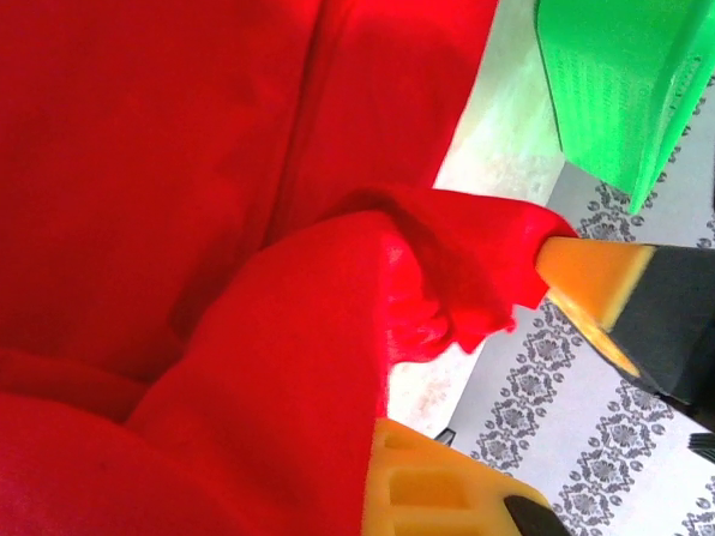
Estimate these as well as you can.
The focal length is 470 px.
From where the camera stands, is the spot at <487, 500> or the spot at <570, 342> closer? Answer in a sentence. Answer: For the spot at <487, 500> versus the spot at <570, 342>, closer to the camera is the spot at <487, 500>.
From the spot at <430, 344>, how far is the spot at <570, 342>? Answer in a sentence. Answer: Between the spot at <430, 344> and the spot at <570, 342>, the distance is 56.7 cm.
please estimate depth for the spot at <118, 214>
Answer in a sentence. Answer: The range from the camera to the spot at <118, 214> is 12.3 cm.
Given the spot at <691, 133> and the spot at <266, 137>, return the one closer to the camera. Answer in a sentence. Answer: In this photo, of the spot at <691, 133> and the spot at <266, 137>, the one closer to the camera is the spot at <266, 137>.
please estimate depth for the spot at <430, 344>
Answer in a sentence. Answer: The camera sees the spot at <430, 344> at a depth of 16.9 cm.
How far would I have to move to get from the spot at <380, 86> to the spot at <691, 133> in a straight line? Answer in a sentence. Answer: From the spot at <380, 86> to the spot at <691, 133> it is 55.6 cm.
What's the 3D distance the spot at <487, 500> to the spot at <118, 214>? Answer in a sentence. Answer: distance from the spot at <487, 500> to the spot at <118, 214> is roughly 11.1 cm
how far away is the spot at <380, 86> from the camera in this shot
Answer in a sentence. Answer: From the viewpoint of this photo, the spot at <380, 86> is 20.1 cm away.
